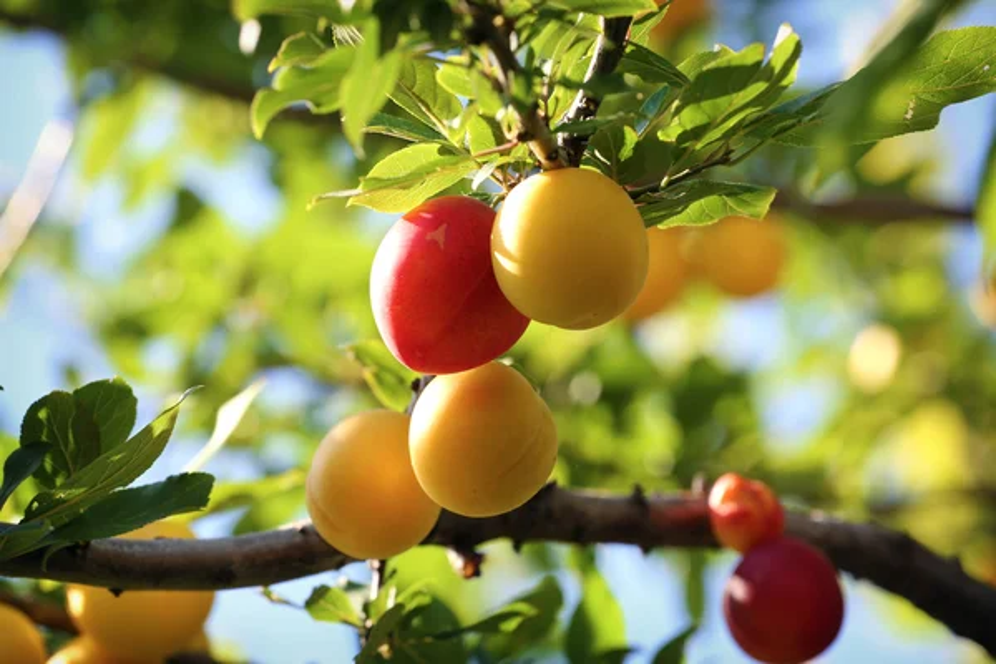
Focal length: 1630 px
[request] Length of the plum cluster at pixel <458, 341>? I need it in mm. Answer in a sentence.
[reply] The object referred to as the plum cluster at pixel <458, 341> is roughly 92 mm long.
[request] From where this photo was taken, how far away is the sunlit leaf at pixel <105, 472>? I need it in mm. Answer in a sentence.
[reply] The z-distance from the camera to the sunlit leaf at pixel <105, 472> is 338 mm.
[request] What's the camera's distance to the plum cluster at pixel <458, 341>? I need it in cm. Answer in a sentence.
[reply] The plum cluster at pixel <458, 341> sits 33.0 cm from the camera.
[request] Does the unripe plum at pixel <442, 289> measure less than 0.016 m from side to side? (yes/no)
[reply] No.
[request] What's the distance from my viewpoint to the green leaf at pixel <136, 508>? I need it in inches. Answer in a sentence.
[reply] Relative to the camera, the green leaf at pixel <136, 508> sits at a depth of 13.7 in.
